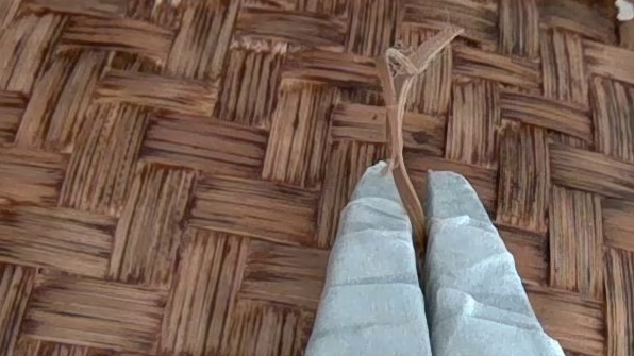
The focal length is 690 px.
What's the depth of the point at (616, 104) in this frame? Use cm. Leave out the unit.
17.4
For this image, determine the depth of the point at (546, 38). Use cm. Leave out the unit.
18.3
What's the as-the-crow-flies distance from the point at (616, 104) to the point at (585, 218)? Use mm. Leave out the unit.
35
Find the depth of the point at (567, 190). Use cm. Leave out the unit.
16.2
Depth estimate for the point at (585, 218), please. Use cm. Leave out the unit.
15.9
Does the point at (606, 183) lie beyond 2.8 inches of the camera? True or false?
True.
